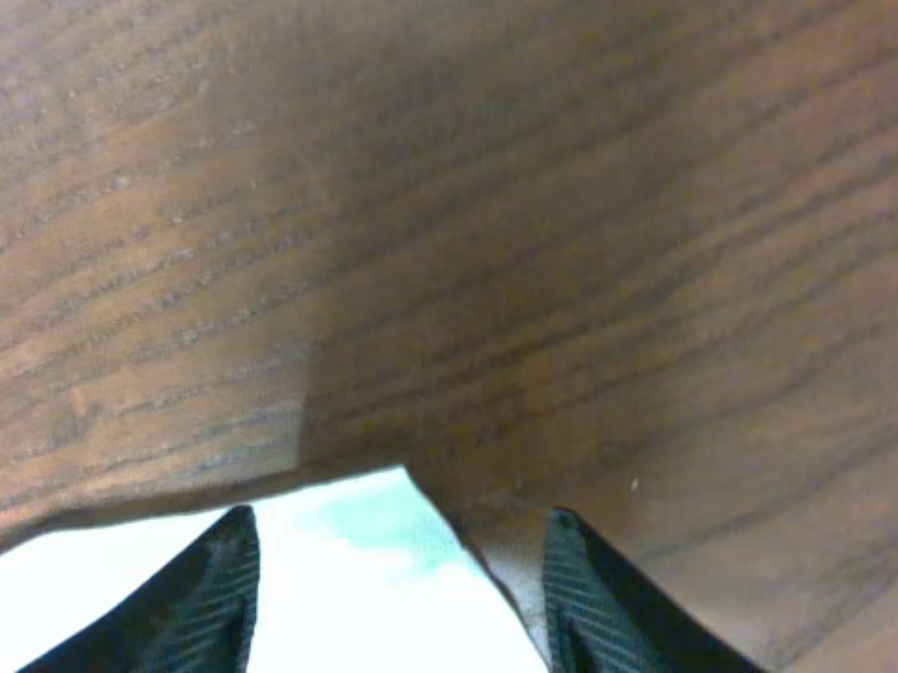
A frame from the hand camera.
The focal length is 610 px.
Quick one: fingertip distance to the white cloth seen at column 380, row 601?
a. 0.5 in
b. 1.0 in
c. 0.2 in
b. 1.0 in

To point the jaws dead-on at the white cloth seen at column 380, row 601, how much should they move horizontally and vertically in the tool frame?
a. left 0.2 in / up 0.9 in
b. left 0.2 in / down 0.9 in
b. left 0.2 in / down 0.9 in

